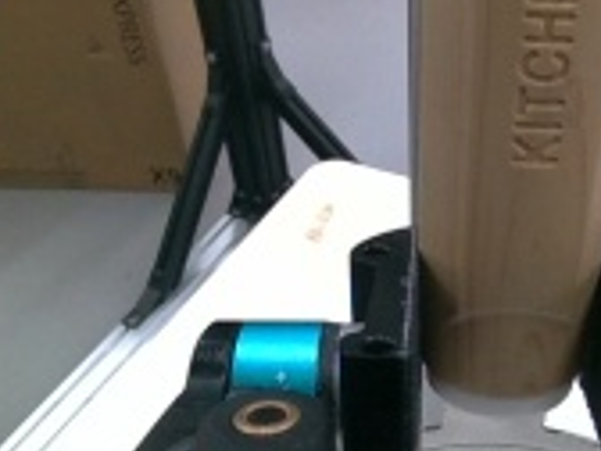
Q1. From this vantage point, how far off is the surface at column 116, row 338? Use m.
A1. about 1.334 m

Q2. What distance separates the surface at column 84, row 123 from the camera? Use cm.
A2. about 153.2 cm

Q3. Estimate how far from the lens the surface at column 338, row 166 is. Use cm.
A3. about 63.1 cm

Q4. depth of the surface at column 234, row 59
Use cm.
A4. about 131.5 cm

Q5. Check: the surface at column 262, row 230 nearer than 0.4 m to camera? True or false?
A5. false

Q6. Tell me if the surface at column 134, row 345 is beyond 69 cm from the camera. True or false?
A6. true

